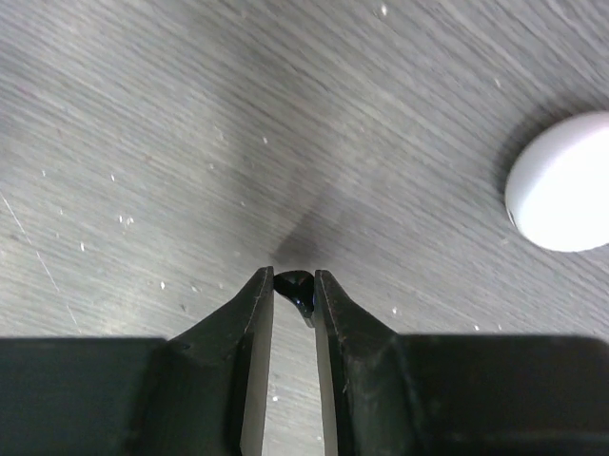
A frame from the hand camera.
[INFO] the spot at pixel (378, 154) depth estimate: 0.131 metres
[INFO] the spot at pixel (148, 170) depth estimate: 0.131 metres
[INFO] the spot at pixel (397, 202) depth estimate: 0.142 metres
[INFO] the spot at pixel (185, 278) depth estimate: 0.158 metres
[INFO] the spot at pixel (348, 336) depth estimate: 0.080 metres
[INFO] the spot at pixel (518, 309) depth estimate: 0.176 metres
